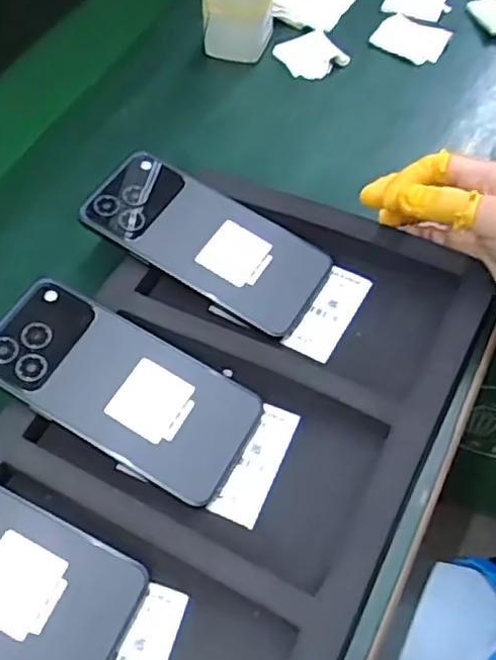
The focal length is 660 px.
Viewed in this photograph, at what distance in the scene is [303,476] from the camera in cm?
36.8

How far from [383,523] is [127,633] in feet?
0.463

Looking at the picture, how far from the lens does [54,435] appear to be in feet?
1.182

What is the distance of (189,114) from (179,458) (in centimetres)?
32.8

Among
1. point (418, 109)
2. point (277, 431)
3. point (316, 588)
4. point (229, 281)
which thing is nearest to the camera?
point (316, 588)

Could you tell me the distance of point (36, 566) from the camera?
32.3 centimetres

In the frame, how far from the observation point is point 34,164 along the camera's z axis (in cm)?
52.3

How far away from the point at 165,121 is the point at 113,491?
1.112 ft

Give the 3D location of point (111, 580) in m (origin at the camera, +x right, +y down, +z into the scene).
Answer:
(-0.071, 0.128, 0.328)

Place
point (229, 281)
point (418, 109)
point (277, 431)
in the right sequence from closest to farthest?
1. point (277, 431)
2. point (229, 281)
3. point (418, 109)

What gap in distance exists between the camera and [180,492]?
0.354 m

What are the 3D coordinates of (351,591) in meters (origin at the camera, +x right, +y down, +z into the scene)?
(0.048, 0.126, 0.320)

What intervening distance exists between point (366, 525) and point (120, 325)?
7.08 inches

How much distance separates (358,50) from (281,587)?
47.0 cm

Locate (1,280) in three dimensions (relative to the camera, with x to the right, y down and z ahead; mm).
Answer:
(-181, -36, 463)

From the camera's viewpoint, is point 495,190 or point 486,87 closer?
point 495,190

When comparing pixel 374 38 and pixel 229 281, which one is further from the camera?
pixel 374 38

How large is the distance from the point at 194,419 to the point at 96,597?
108 mm

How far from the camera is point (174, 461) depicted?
36.1cm

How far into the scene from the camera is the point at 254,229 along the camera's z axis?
448 mm

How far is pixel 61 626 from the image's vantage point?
0.314m

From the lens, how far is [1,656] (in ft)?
0.986

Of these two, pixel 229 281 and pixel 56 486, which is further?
pixel 229 281
